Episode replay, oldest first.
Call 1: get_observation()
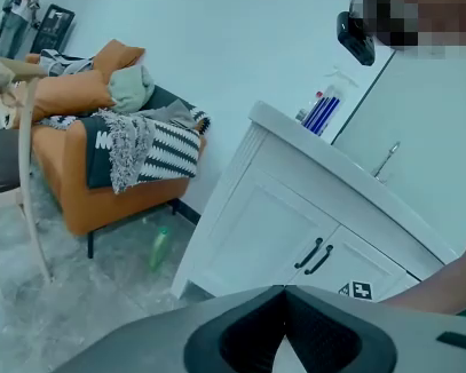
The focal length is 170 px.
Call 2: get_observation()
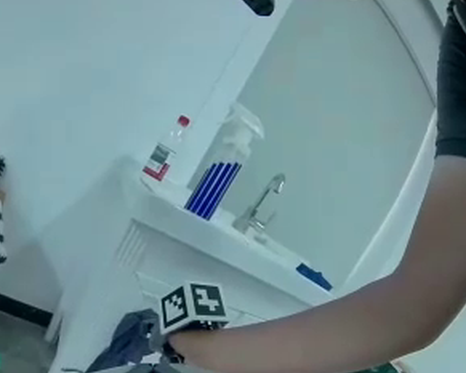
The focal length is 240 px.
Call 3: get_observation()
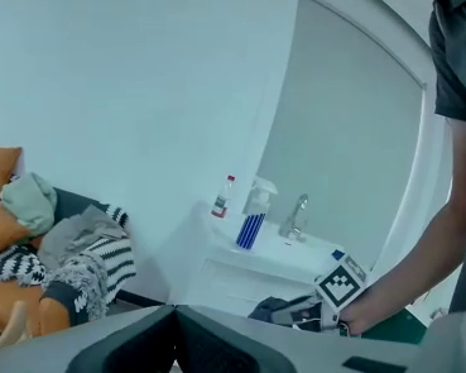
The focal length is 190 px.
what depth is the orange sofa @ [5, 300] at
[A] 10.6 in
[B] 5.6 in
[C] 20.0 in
[A]

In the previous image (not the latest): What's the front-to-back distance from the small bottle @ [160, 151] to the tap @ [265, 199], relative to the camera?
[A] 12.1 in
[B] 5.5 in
[A]

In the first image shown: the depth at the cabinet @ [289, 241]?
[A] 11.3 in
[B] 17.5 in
[B]

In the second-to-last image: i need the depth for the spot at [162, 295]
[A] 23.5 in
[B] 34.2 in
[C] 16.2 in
[C]

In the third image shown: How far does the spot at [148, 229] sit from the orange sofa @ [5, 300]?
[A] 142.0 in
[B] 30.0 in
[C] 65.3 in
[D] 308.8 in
[B]

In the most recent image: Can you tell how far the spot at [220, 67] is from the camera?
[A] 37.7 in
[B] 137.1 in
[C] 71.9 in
[A]

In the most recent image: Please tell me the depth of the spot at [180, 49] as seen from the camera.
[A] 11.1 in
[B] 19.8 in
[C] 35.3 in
[C]

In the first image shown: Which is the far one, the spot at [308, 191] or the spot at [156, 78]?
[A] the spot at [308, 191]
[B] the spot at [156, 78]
[B]

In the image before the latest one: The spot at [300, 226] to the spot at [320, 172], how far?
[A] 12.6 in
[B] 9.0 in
[A]

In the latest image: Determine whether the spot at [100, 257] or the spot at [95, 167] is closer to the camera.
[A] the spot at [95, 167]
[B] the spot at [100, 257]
[B]

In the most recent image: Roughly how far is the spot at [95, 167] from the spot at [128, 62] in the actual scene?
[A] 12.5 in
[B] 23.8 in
[B]

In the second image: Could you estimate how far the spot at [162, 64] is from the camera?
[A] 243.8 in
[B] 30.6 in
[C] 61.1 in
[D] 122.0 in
[B]

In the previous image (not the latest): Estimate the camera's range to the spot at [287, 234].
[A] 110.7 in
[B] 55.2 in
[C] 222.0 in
[B]

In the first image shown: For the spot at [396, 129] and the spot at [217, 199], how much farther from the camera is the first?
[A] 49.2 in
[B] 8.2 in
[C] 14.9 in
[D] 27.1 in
[B]

